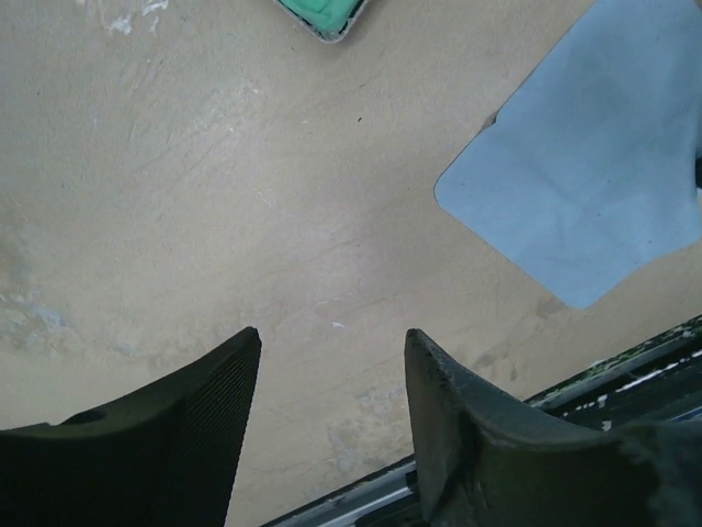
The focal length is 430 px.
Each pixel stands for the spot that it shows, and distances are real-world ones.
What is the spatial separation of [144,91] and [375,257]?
0.140 m

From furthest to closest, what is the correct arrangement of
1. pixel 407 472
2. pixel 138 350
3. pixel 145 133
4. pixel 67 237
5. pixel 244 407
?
1. pixel 407 472
2. pixel 138 350
3. pixel 67 237
4. pixel 145 133
5. pixel 244 407

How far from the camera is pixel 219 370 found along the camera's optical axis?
10.3cm

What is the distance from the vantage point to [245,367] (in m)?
0.127

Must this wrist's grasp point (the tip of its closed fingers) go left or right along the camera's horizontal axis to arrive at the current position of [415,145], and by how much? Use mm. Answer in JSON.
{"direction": "right", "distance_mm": 37}

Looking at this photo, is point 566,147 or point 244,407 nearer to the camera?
point 244,407

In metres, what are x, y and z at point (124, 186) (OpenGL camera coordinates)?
(-0.117, 0.041, -0.213)

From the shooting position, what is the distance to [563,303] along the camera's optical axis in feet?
0.880

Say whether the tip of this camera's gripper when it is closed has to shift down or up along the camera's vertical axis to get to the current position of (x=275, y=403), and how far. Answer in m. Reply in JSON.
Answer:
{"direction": "down", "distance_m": 0.071}

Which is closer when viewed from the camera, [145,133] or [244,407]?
[244,407]

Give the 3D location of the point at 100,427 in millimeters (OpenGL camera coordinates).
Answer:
(-41, -25, -67)

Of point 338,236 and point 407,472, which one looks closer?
point 338,236

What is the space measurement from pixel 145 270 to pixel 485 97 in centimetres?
20.1

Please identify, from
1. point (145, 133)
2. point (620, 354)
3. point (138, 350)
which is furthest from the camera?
point (620, 354)

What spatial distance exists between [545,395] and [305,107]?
10.31 inches

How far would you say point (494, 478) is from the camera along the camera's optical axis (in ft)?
0.201

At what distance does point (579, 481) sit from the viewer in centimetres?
4.5

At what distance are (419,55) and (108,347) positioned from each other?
24.7 cm

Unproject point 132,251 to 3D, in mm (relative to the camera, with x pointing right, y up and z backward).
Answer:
(-123, 8, -232)

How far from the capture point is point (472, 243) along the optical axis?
0.793ft

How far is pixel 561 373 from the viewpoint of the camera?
302 millimetres

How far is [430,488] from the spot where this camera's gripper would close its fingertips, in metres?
0.059

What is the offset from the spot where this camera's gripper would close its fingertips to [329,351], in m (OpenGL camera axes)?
(-0.009, -0.030, -0.130)

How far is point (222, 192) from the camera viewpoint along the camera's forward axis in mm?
218

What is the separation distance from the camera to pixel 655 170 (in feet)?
0.737

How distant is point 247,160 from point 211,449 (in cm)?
14.9

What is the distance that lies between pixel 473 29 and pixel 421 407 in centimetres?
16.2
